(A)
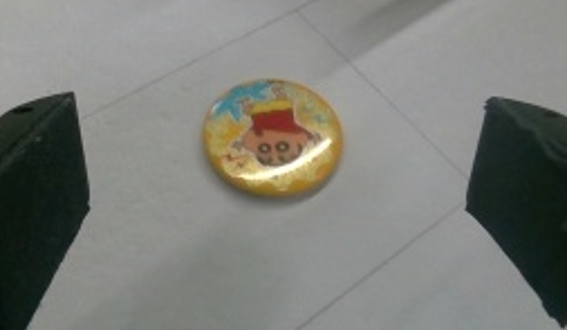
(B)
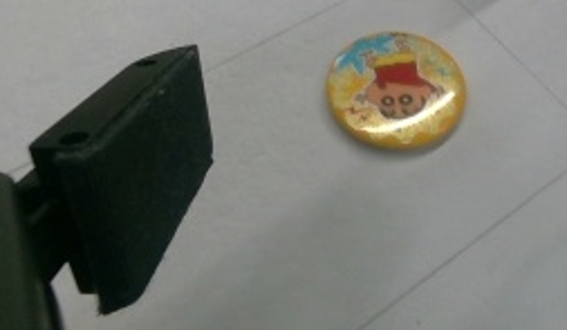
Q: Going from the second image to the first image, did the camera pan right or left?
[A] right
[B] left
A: [A]
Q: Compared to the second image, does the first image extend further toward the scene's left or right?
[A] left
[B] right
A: [B]
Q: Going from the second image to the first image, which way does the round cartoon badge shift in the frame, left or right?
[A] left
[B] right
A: [A]
